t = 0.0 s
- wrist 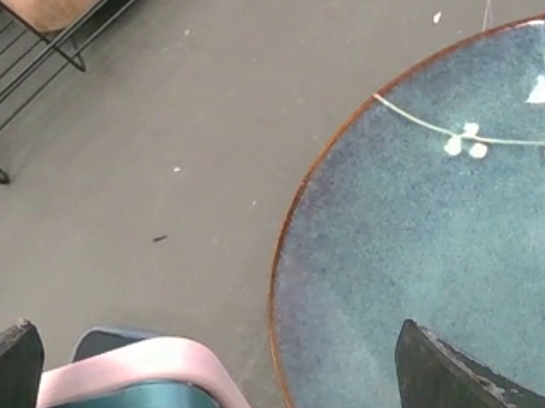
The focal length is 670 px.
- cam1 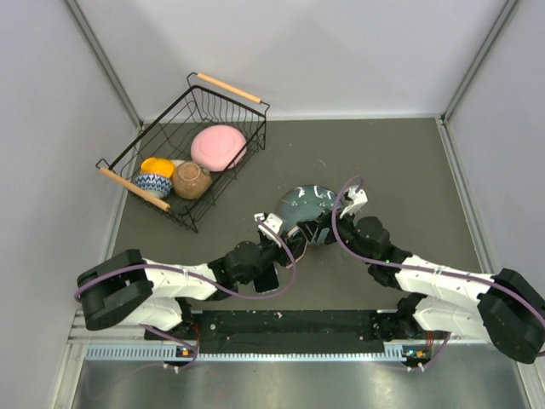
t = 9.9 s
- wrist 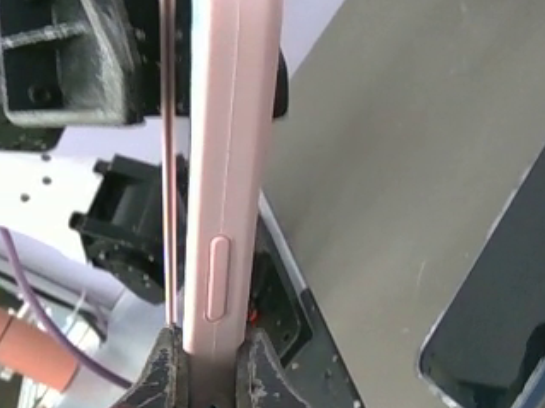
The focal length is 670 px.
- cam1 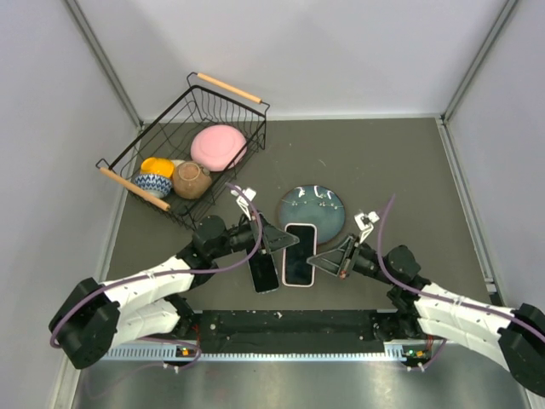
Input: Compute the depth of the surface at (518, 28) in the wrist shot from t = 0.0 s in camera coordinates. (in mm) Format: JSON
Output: {"value_mm": 283}
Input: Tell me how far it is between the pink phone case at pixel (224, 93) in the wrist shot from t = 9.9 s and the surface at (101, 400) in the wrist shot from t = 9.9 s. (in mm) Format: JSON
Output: {"value_mm": 690}
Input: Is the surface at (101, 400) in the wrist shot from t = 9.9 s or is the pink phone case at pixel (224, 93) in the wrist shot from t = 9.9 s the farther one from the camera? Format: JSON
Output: {"value": "surface at (101, 400) in the wrist shot from t = 9.9 s"}
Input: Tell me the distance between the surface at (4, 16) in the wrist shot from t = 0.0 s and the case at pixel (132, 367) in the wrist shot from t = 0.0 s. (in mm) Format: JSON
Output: {"value_mm": 491}
